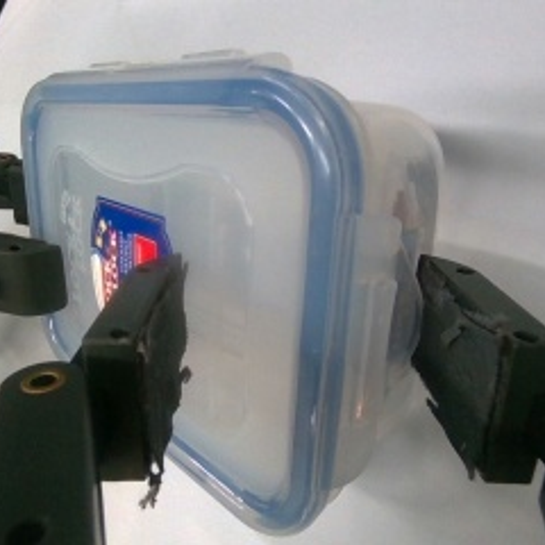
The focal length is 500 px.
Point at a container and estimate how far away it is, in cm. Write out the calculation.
Pixel: (205, 157)
Edges: (232, 57), (232, 509)
Apparent size = 509 - 57 = 452 px
Actual size ≈ 8.1 cm
Depth = focal length · actual size / apparent size = 500 · 8.1 / 452 = 9.0 cm
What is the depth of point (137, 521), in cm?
17.9
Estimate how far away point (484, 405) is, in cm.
7.4
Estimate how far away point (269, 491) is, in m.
0.086
